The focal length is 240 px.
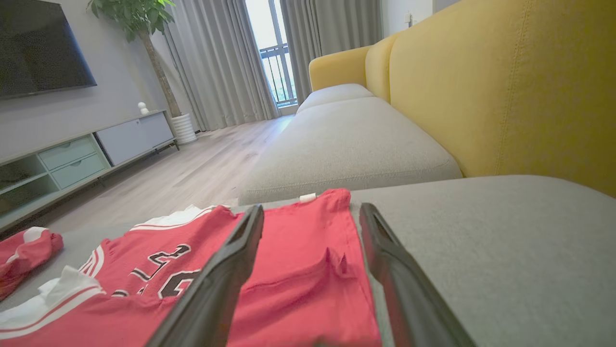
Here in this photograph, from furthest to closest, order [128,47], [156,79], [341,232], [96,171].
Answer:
1. [156,79]
2. [128,47]
3. [96,171]
4. [341,232]

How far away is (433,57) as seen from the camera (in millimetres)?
687

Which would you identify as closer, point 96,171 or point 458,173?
point 458,173

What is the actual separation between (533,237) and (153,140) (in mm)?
3051

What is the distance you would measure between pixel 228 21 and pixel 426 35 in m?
3.353

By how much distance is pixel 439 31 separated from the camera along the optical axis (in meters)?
0.655

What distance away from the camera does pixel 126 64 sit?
2676 millimetres

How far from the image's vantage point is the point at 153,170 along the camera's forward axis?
7.489ft

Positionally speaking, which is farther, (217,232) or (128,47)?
(128,47)

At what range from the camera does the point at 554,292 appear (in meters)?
0.183

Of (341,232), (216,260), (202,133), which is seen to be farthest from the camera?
(202,133)

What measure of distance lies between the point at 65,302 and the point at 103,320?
0.060 meters

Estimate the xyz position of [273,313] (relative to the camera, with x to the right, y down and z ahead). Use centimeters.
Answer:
(-3.0, 10.3, 20.0)

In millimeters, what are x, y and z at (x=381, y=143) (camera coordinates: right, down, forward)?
(194, -129, 626)

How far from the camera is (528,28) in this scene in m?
0.365

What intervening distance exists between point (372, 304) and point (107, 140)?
263.2cm

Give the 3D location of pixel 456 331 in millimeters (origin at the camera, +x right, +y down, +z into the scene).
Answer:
(35, 33, 55)

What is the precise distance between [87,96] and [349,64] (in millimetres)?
2621

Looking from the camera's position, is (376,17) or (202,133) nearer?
(376,17)

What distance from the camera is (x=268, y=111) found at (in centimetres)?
364.1

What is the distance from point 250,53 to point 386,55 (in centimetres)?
257.1

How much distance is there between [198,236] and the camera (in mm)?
324

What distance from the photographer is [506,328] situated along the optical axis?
0.546 feet
